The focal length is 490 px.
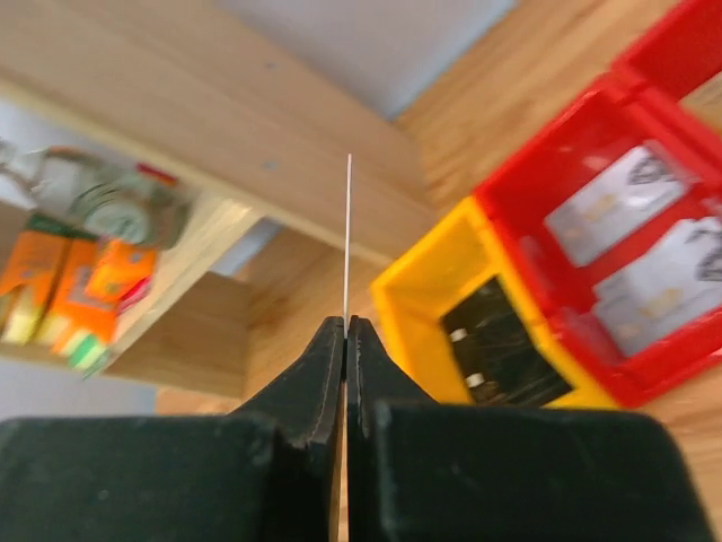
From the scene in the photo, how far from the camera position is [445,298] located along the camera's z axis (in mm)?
446

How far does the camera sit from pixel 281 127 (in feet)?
1.323

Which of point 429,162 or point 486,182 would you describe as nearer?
point 486,182

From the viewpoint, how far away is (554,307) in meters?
0.298

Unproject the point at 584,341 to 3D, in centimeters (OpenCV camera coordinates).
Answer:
(13.2, 4.1, 28.8)

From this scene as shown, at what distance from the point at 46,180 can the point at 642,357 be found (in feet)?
1.516

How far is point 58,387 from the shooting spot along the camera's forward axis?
898mm

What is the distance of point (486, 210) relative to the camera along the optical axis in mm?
360

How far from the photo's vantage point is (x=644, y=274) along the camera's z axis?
33.3 centimetres

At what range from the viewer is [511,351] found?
38.6cm

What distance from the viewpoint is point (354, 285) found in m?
0.583

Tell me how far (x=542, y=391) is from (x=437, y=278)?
4.93 inches

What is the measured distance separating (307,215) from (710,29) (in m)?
0.287

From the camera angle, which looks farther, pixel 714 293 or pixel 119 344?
pixel 119 344

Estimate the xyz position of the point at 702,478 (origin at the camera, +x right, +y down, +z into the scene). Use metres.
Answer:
(0.196, 0.119, 0.282)

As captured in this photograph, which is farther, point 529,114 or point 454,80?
point 454,80

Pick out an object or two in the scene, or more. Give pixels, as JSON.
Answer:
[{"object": "card", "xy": [349, 226]}]

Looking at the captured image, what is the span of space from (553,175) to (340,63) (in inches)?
13.03
